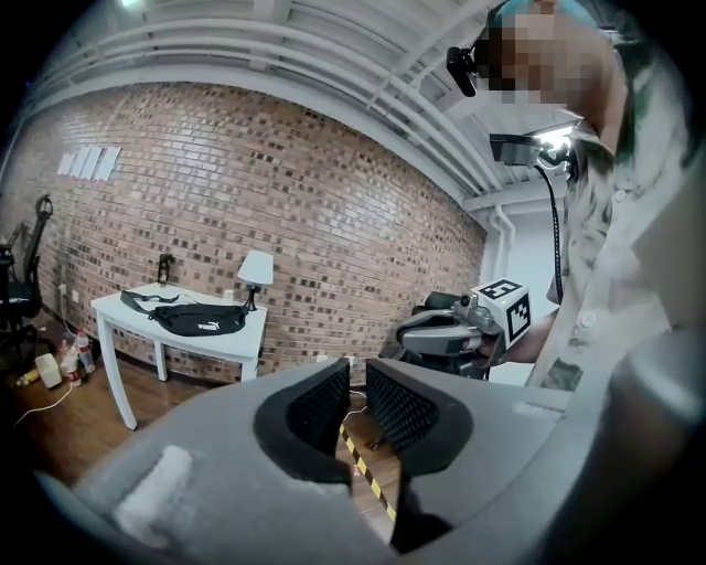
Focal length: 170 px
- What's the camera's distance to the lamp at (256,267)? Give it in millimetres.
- around 865 mm
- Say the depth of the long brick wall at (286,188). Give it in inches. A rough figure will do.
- around 40 in
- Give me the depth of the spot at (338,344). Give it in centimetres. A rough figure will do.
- around 135 cm
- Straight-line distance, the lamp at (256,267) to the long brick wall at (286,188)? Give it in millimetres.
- around 600 mm
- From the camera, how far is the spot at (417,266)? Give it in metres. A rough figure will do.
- around 1.64 m
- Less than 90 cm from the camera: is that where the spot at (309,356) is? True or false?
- false
